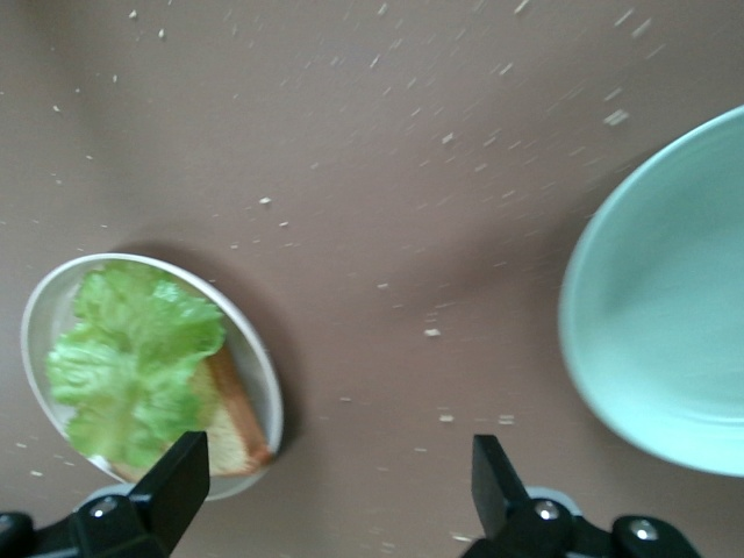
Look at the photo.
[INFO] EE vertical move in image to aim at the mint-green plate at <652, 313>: up
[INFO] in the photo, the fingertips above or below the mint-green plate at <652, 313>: below
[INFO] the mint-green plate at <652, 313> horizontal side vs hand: right
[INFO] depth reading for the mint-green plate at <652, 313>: 24.6 cm
